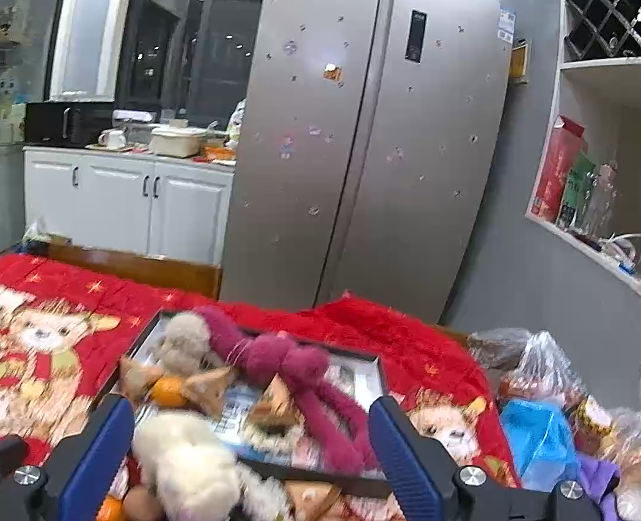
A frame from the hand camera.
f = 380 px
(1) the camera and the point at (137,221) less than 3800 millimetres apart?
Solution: yes
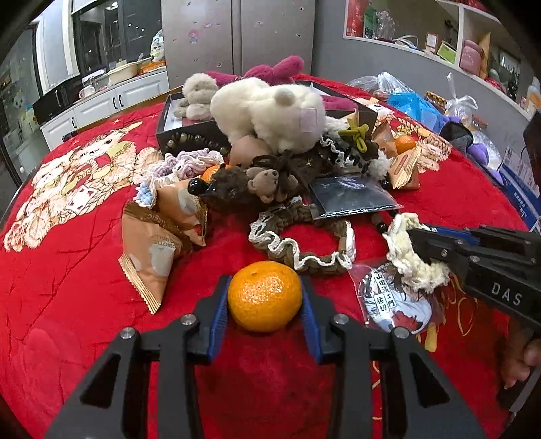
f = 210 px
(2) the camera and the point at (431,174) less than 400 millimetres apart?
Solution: yes
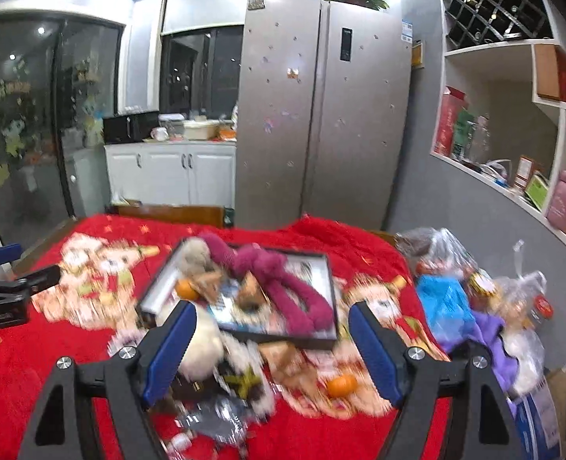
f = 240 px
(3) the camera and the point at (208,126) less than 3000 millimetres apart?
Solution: yes
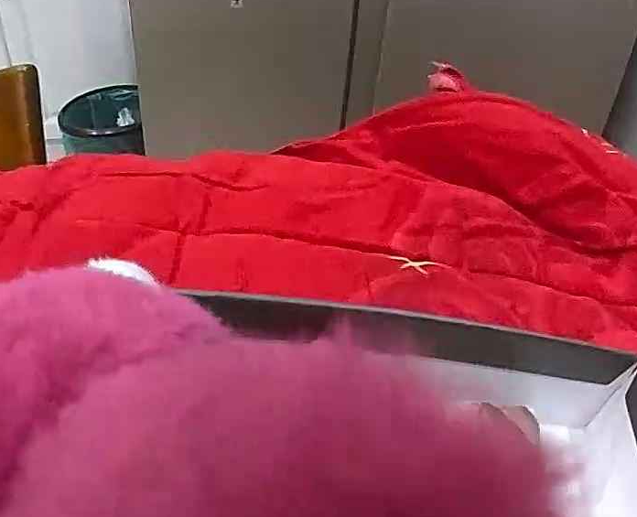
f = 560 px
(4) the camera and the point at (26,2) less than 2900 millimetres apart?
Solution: yes
